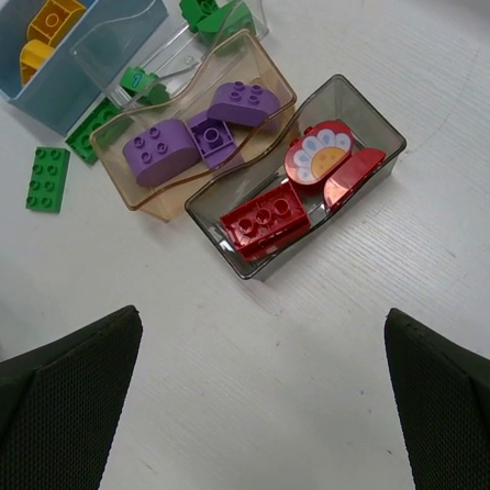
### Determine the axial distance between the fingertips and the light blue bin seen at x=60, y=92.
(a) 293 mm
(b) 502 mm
a

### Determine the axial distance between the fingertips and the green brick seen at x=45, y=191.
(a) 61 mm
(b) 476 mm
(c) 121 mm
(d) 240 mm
d

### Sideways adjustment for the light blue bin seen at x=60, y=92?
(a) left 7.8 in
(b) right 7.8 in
a

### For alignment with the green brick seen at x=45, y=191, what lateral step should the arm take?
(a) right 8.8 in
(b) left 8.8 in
b

